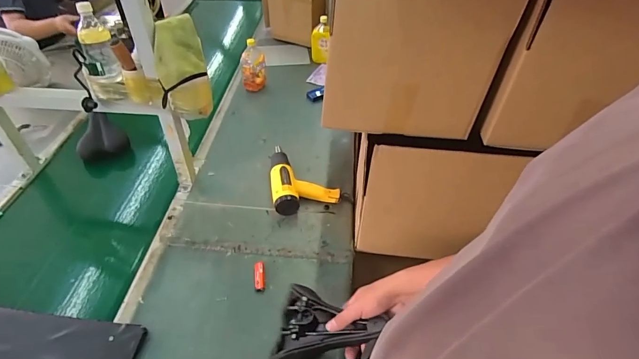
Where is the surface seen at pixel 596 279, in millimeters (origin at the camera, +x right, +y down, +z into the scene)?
(135, 49, 189)

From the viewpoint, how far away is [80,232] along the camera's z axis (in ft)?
4.283

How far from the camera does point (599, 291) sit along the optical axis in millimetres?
185

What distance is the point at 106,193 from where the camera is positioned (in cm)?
135.0

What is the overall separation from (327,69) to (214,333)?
608 mm

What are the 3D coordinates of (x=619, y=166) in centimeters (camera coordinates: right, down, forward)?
(17.2, -0.8, 22.3)

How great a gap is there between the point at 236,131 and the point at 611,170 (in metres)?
1.140

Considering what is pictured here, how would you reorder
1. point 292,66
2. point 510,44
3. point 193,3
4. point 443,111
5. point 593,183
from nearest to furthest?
point 593,183 → point 510,44 → point 443,111 → point 292,66 → point 193,3

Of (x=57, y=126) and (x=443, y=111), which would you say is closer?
(x=443, y=111)

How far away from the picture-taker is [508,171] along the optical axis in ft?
2.398

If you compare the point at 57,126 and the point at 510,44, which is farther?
the point at 57,126

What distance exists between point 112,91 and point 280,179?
1.583 ft

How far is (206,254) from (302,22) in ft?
3.993

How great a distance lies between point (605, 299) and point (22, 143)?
4.643ft

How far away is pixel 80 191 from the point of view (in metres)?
1.300

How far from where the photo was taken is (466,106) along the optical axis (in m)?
0.724

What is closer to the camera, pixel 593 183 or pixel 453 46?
pixel 593 183

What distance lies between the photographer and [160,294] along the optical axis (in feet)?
2.747

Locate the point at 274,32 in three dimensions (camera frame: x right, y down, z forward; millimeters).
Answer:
(-225, -731, 1785)

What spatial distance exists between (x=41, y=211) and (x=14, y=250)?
0.492ft

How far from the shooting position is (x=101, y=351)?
0.724 meters

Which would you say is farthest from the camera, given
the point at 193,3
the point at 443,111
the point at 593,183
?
the point at 193,3

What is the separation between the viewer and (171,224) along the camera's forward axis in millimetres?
987
